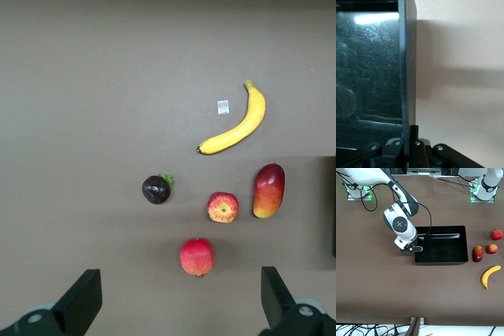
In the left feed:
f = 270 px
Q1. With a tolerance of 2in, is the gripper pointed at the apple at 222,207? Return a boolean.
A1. false

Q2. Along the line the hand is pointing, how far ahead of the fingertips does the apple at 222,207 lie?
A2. Close to 39.7cm.

